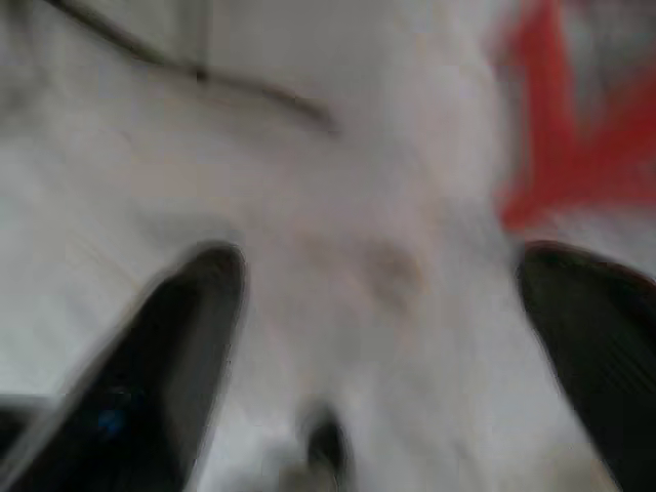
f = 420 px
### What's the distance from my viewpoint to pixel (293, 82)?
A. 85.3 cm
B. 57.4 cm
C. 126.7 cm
A.

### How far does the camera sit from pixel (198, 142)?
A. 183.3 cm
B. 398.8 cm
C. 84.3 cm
C.

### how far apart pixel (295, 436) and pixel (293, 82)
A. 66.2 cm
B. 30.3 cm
A.

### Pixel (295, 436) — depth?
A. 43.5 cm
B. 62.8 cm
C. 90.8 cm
B.

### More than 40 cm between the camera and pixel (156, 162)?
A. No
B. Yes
B.

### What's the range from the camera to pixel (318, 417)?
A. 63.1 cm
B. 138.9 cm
A.

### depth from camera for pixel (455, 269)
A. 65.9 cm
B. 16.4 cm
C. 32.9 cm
A.

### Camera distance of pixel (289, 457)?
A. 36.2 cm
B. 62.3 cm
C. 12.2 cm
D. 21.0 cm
B.

